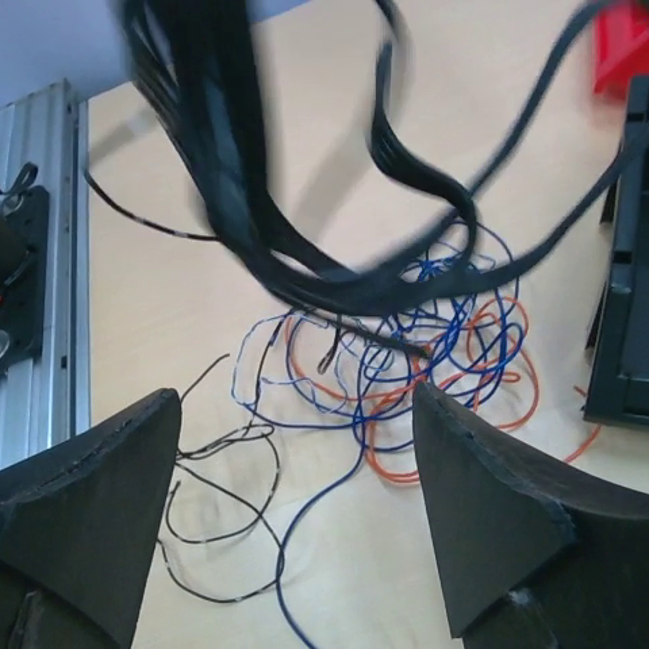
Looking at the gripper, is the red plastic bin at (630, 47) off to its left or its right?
right

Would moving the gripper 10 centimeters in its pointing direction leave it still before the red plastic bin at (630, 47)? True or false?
true

